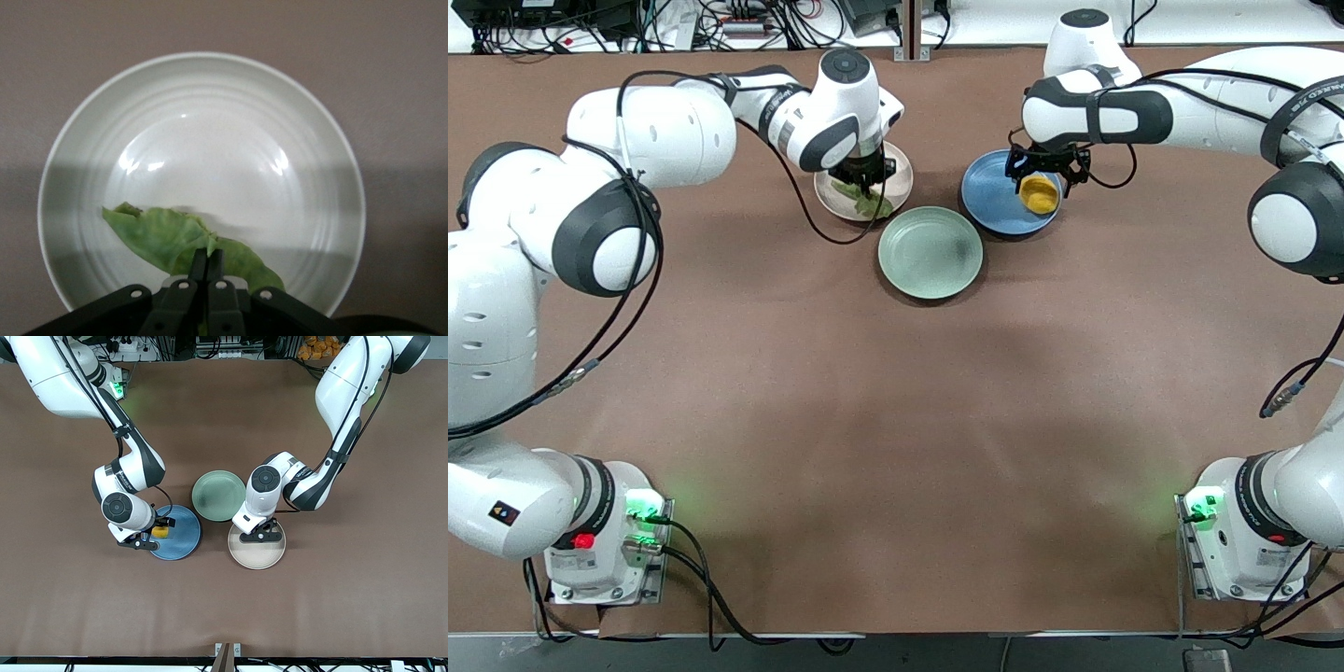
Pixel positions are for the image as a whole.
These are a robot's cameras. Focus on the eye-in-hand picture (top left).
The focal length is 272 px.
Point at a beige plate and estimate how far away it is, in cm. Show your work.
Location: (336, 175)
Edge pixels: (41, 179), (362, 186)
Apparent size = √((362 - 41)² + (186 - 179)²) = 321 px
Real size ≈ 19.3 cm
Distance = focal length × real size / apparent size = 272 × 19.3 / 321 = 16.4 cm
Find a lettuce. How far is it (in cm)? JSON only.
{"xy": [176, 241], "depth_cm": 15.6}
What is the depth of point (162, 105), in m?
0.178
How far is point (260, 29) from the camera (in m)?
0.185
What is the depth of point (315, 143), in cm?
17.3
